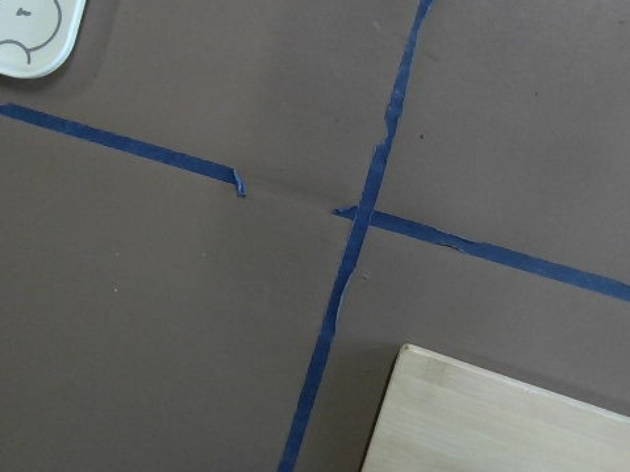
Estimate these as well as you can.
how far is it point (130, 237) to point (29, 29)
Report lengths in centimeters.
16.1

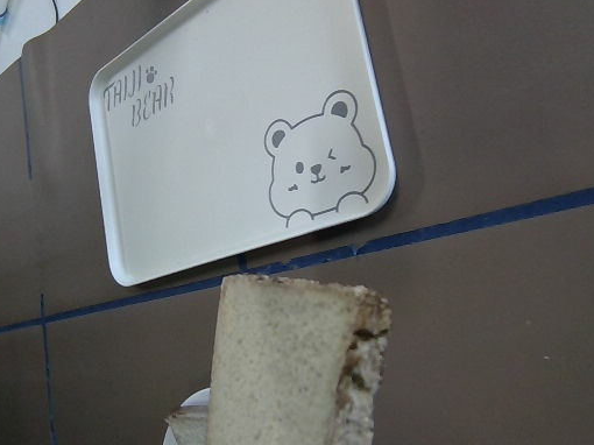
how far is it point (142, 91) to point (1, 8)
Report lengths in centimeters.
75.1

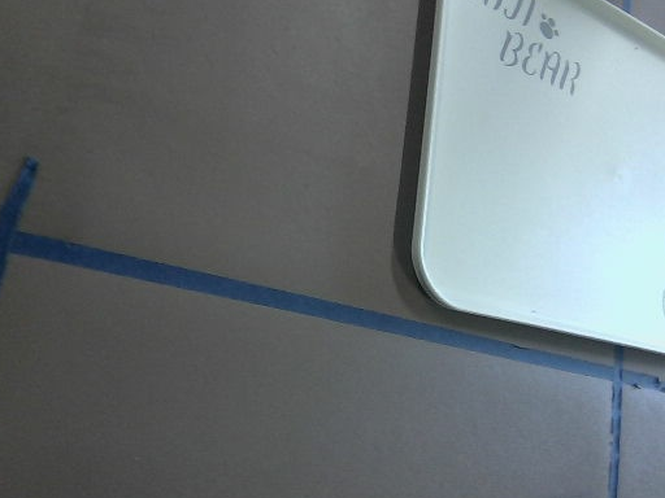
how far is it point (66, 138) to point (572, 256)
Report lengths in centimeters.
32.9

